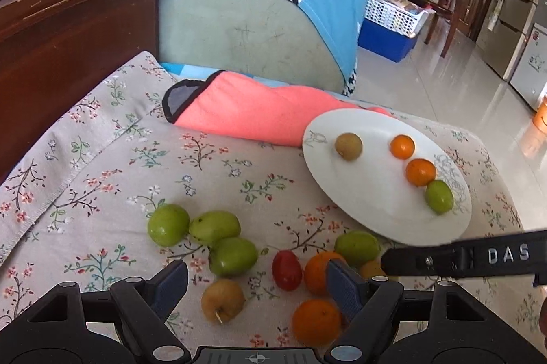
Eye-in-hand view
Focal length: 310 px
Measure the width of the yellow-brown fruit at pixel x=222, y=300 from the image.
29 millimetres
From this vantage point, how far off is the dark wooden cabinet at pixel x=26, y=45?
It's about 193 millimetres away.
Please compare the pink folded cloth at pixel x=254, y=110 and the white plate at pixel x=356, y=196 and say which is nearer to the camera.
Looks like the white plate.
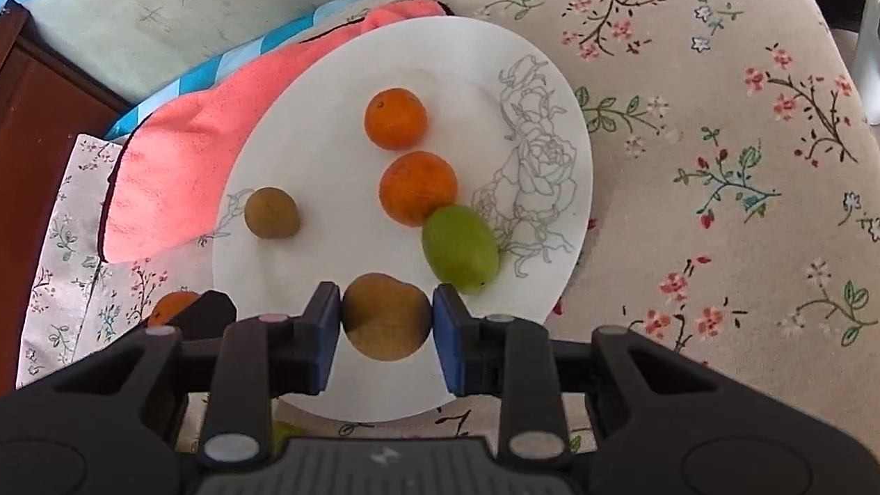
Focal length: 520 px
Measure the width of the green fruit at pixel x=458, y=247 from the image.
28 millimetres
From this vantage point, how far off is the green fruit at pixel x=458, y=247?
It's about 193 millimetres away.
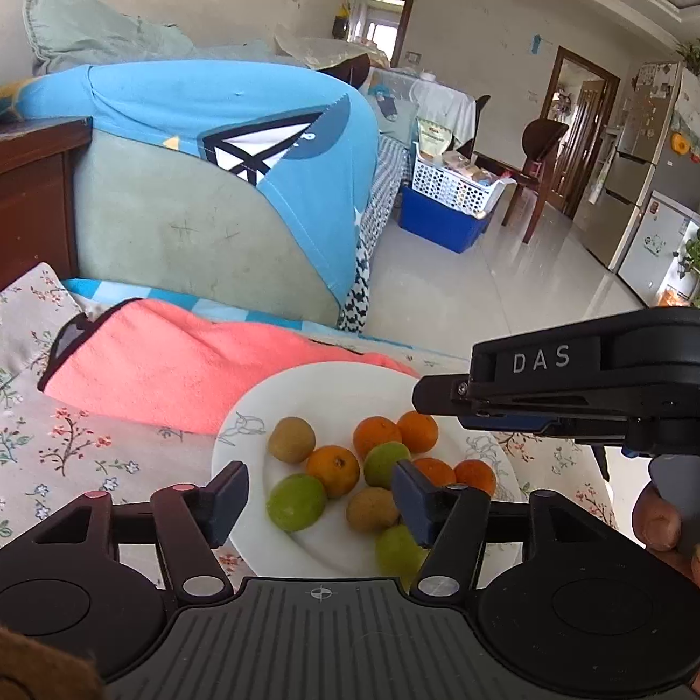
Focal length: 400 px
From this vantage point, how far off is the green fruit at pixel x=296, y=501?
It's about 203 millimetres away.
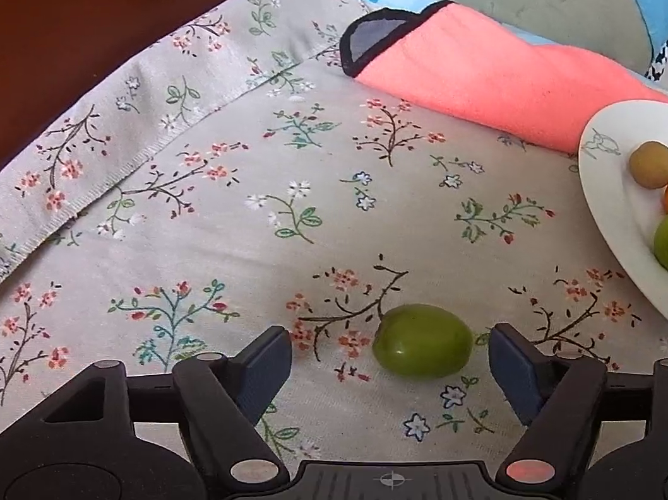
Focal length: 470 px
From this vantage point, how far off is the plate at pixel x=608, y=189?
It's about 232 millimetres away.
